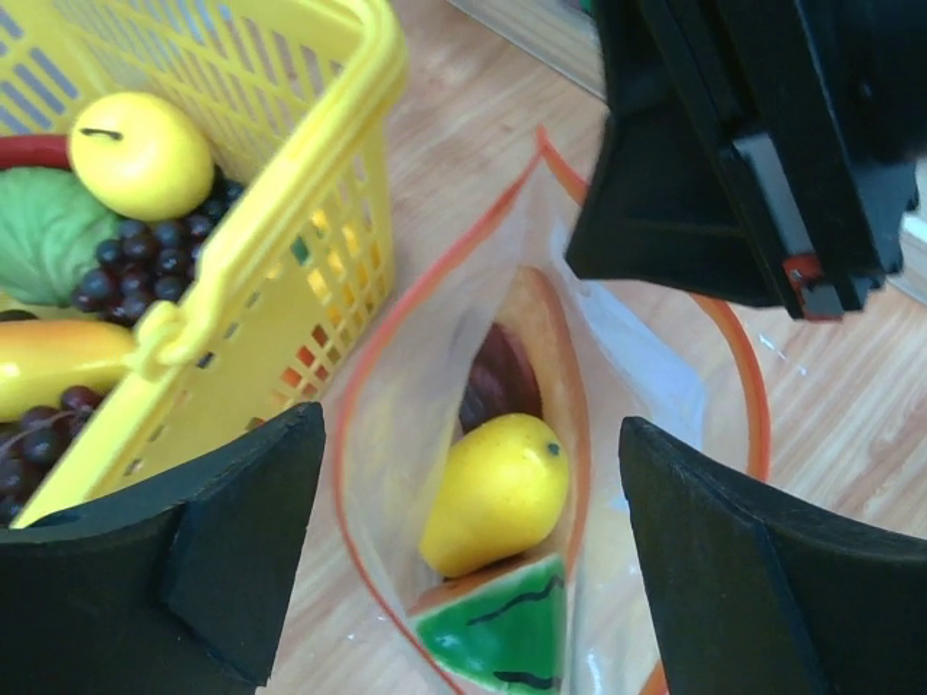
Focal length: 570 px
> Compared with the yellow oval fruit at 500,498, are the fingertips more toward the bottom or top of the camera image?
Top.
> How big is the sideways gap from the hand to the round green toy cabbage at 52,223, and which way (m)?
0.271 m left.
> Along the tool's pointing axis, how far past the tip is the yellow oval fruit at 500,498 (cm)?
Around 4.0 cm.
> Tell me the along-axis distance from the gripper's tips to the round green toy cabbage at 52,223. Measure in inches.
Around 8.0 in.
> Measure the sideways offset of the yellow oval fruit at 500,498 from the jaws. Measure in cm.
1.3 cm right.
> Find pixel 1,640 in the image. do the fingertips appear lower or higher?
Higher.
